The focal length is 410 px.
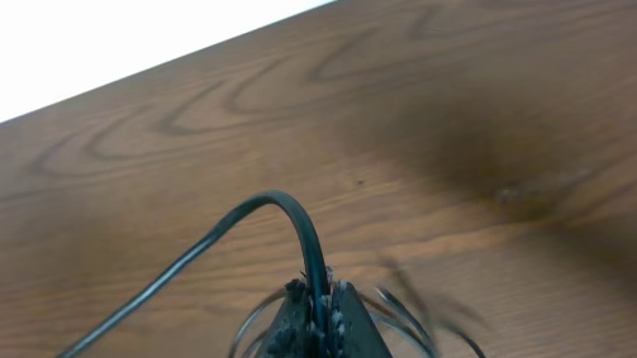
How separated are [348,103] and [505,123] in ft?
0.547

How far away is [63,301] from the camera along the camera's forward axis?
46.3 centimetres

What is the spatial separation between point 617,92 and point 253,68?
398 millimetres

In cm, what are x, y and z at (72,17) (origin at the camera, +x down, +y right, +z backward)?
(-19.2, -29.0, -47.4)

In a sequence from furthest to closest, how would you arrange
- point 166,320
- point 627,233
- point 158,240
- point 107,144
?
point 107,144
point 158,240
point 166,320
point 627,233

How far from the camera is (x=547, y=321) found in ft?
1.134

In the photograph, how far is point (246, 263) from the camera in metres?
0.428

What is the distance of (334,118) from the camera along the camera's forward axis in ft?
1.529

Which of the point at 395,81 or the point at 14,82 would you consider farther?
the point at 14,82

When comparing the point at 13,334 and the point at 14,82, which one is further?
the point at 14,82

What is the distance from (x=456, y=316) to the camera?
36.4cm

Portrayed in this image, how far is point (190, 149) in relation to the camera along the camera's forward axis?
499mm

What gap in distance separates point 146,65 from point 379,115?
338 millimetres

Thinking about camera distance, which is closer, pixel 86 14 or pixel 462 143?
pixel 462 143

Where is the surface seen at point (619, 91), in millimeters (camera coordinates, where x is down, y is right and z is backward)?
(-85, 295, -400)

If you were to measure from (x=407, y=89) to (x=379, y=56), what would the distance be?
0.191ft

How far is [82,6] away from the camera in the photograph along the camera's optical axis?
465 millimetres

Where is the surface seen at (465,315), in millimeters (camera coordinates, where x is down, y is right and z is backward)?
(120, 129, -362)

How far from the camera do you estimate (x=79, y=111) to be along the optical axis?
1.870 feet

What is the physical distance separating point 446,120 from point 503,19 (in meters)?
0.143

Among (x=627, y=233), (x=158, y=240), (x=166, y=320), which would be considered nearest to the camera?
(x=627, y=233)

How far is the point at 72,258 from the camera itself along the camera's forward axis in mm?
481

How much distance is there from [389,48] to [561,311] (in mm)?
322
